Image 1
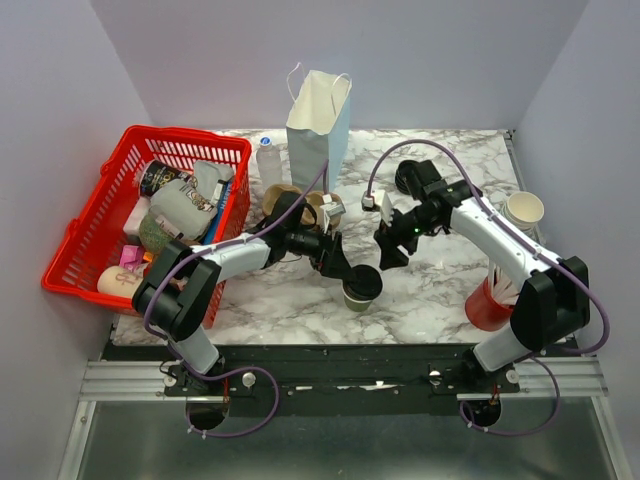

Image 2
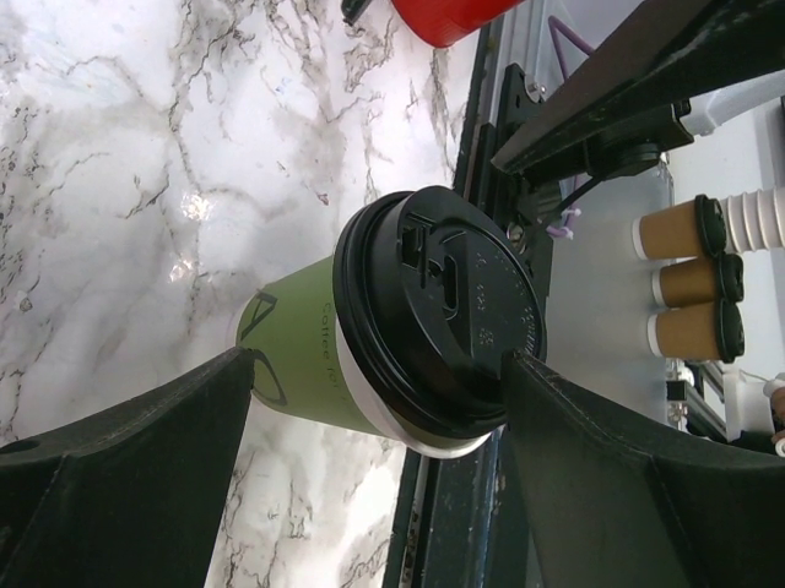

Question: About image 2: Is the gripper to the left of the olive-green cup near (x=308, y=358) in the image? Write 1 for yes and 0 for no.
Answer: 0

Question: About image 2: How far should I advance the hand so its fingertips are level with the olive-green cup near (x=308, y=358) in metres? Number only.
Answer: 0.011

